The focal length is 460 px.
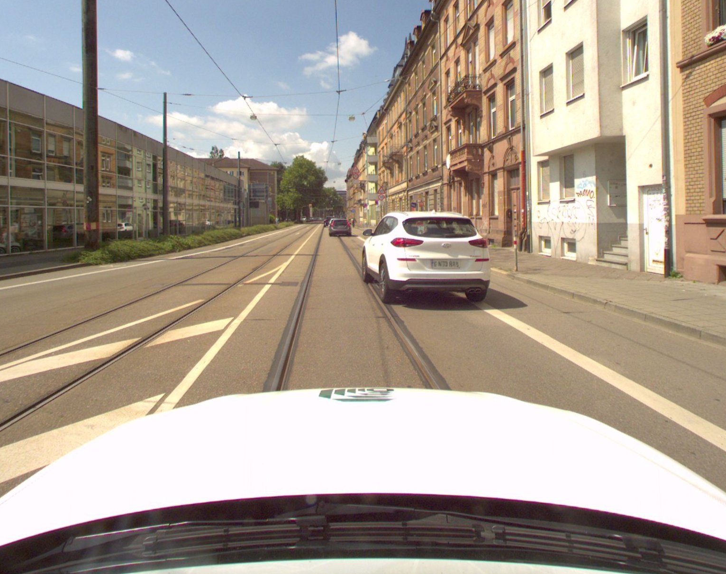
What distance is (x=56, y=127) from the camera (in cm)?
2161

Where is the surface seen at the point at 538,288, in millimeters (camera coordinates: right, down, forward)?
(3736, -15, 10085)

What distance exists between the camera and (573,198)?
14050 millimetres

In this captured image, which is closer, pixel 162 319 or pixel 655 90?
pixel 162 319

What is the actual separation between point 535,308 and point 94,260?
49.7ft

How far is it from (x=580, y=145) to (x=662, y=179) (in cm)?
330

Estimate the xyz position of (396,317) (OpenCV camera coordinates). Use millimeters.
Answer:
(500, 420, 7231)

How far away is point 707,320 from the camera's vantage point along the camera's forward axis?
648cm

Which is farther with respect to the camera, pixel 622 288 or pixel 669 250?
pixel 669 250

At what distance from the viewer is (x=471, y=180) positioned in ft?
80.4

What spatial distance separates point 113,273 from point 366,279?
295 inches

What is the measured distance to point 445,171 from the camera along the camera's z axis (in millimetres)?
29147

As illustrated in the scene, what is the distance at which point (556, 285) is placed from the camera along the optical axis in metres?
9.81

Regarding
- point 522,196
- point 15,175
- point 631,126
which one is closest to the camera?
point 631,126

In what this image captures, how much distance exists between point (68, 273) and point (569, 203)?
50.9ft

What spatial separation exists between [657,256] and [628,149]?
8.90ft

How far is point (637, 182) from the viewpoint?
11279mm

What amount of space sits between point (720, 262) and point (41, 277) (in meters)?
16.2

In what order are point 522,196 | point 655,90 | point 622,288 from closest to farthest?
point 622,288 < point 655,90 < point 522,196

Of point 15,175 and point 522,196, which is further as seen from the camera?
point 15,175

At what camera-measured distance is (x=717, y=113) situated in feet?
28.9

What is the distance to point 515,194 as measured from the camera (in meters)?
19.4

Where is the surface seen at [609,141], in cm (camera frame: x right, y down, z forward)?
(688, -403, 1259)
